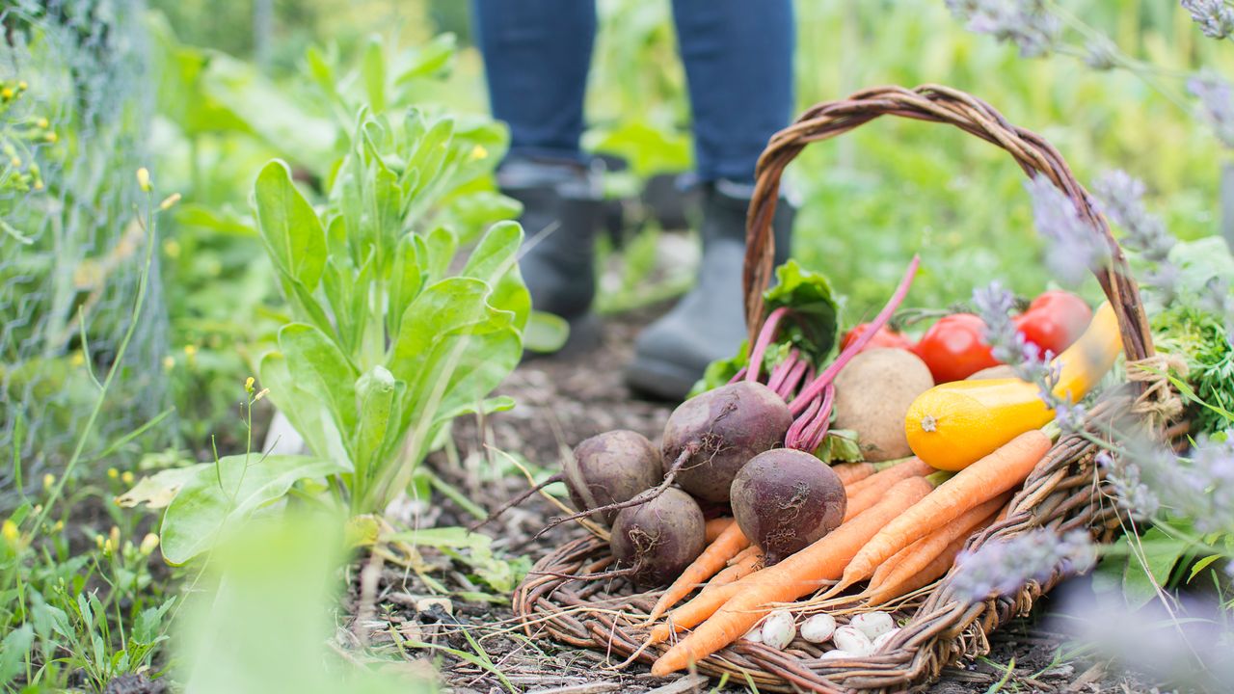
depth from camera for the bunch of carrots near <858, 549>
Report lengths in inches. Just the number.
29.9
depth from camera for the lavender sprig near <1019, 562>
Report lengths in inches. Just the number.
23.7
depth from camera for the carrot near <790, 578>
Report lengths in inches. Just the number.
29.0
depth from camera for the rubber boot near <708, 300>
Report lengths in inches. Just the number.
47.9
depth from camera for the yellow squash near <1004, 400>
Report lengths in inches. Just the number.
30.2
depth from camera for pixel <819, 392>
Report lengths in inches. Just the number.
33.0
